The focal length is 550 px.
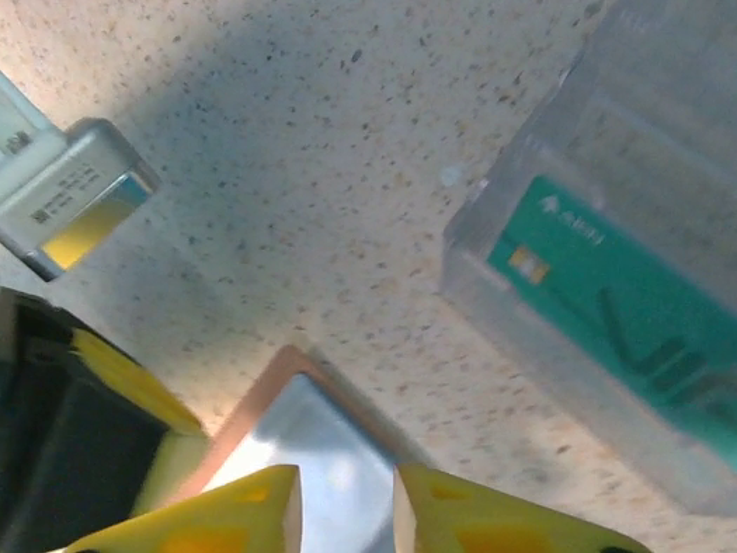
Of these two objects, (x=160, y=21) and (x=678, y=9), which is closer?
(x=678, y=9)

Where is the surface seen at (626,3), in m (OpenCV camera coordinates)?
(0.084, -0.089, 0.185)

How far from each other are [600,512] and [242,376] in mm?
140

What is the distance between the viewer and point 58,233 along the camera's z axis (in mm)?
138

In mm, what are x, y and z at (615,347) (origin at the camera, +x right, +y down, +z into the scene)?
(66, 19, 150)

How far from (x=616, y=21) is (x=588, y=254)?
0.09 m

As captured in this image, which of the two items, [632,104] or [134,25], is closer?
[632,104]

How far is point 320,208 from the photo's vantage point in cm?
22.0

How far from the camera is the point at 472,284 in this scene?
0.19 meters

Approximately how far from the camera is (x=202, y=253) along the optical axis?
0.784 feet

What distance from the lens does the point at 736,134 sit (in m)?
0.17

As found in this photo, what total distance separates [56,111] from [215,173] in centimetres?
11.3

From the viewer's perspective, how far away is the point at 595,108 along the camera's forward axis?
185 millimetres

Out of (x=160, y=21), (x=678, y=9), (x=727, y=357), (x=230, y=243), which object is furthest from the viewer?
(x=160, y=21)

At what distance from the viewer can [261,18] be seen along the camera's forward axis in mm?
238

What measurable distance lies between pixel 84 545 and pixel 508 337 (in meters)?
0.15

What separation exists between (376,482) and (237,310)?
0.09 metres

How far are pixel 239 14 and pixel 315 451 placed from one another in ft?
0.62

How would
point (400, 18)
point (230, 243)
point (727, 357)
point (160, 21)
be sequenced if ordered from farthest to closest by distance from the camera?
point (160, 21) > point (230, 243) > point (400, 18) > point (727, 357)

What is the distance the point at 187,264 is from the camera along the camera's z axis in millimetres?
242

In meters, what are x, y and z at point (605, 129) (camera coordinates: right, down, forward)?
(0.077, -0.048, 0.183)

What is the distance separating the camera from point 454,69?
0.670 ft

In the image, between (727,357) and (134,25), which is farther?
(134,25)
